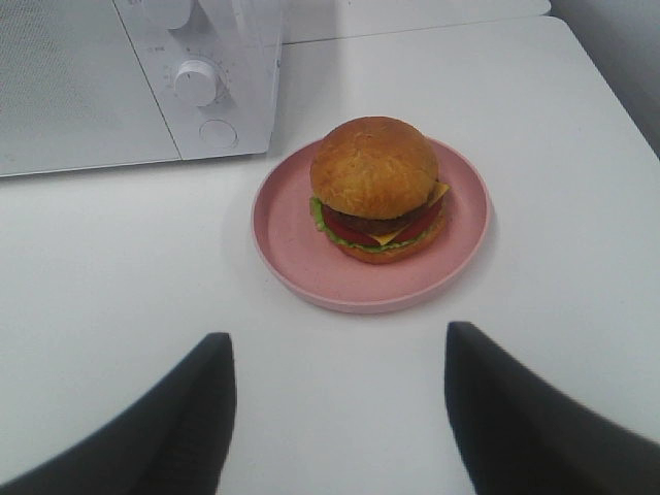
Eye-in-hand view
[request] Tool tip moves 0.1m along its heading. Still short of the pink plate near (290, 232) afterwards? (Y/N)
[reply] Y.
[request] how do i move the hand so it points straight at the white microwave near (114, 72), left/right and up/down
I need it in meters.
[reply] To center the white microwave near (114, 72) on the tool axis, the gripper moves 0.182m left and 0.037m up.
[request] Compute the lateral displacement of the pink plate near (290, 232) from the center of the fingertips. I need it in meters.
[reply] The lateral offset of the pink plate near (290, 232) from the gripper fingertips is 0.030m left.
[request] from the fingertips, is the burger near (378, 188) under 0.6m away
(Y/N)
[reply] Y.
